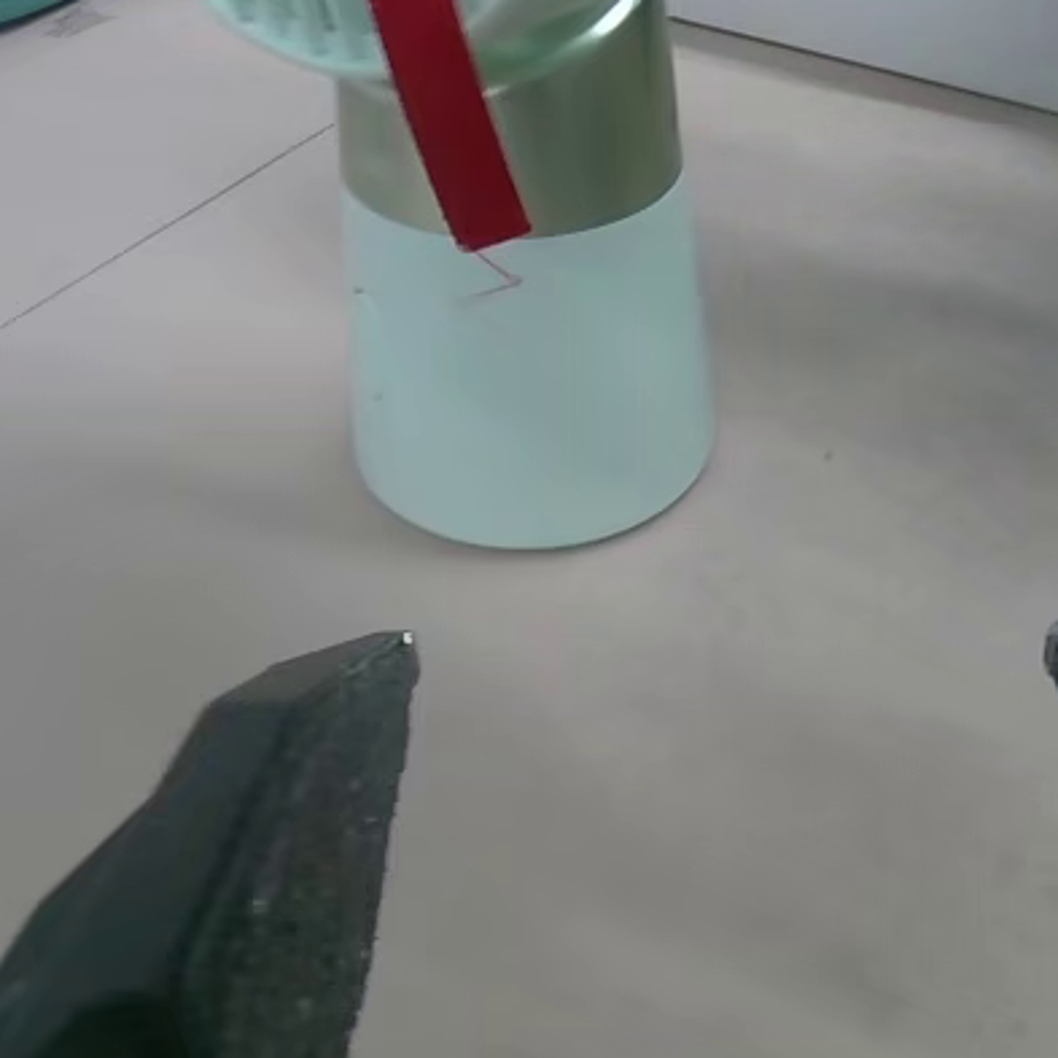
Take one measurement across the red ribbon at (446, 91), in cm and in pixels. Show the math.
True size ≈ 1.0 cm
Edge pixels: (403, 106), (480, 81)
Size in pixels = √((480 − 403)² + (106 − 81)²) = 81 px
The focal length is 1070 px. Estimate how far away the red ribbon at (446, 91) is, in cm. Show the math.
Distance = focal length × true size ÷ size in pixels = 1070 × 1.0 ÷ 81 = 13.2 cm
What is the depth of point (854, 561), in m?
0.22
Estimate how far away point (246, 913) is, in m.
0.06
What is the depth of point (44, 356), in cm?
25.7
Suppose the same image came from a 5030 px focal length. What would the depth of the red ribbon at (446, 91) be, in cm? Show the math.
Distance = focal length × true size ÷ size in pixels = 5030 × 1.0 ÷ 81 = 62.1 cm
